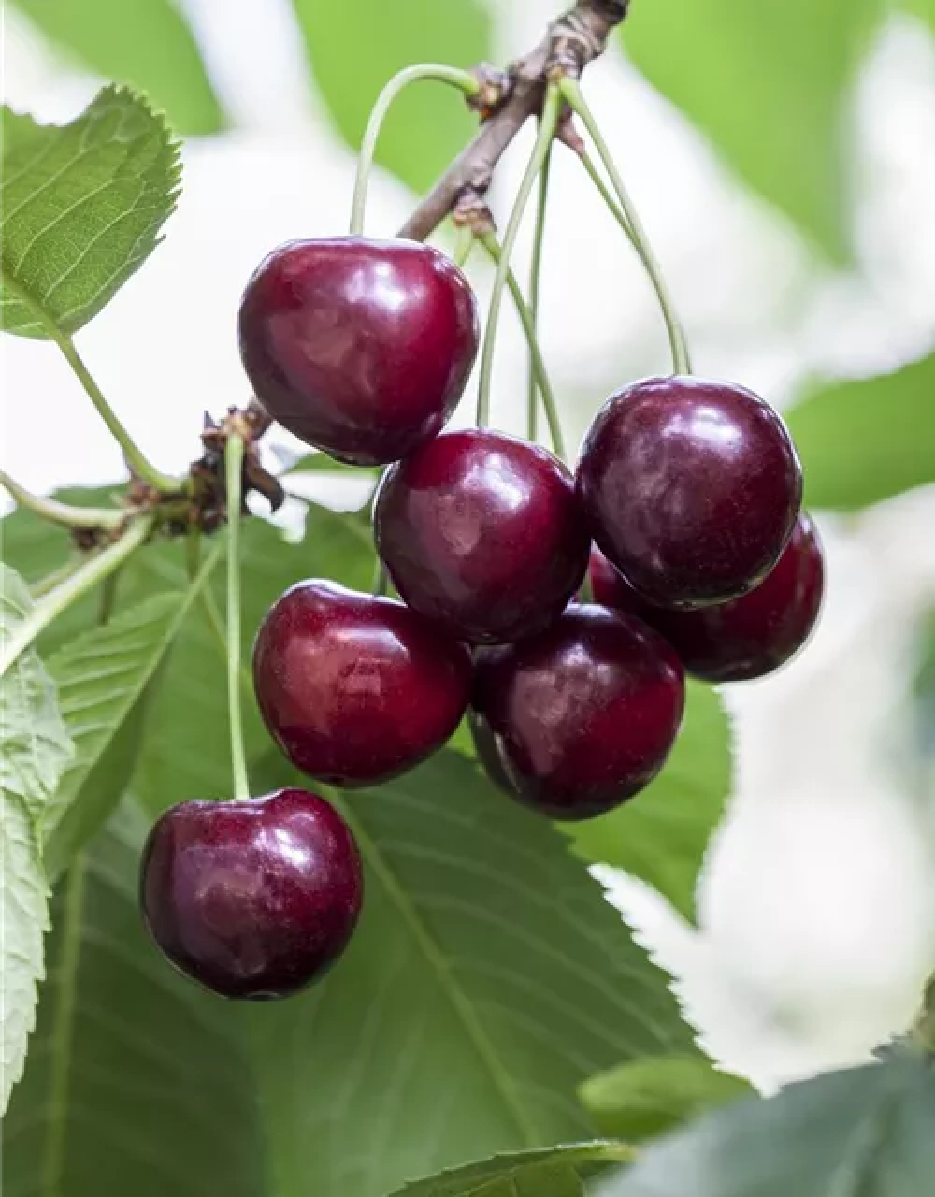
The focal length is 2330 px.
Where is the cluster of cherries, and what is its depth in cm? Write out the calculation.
Location: (474, 597)
Edge pixels: (187, 967), (653, 378)
Span in pixels = sqrt((653 - 187)**2 + (967 - 378)**2) = 751 px
Actual span ~ 7.5 cm
Depth = focal length * actual span / span in pixels = 2330 * 7.5 / 751 = 23.3 cm
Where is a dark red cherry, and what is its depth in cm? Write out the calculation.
Location: (358, 343)
Edge pixels: (240, 309), (468, 373)
Span in pixels = sqrt((468 - 240)**2 + (373 - 309)**2) = 237 px
Actual span ~ 2.3 cm
Depth = focal length * actual span / span in pixels = 2330 * 2.3 / 237 = 22.6 cm
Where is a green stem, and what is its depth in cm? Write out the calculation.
Location: (232, 610)
Edge pixels: (232, 434), (236, 797)
Span in pixels = sqrt((236 - 232)**2 + (797 - 434)**2) = 363 px
Actual span ~ 4.0 cm
Depth = focal length * actual span / span in pixels = 2330 * 4.0 / 363 = 25.7 cm
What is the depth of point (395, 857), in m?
0.289
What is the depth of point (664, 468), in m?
0.224
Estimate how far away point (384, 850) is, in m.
0.289
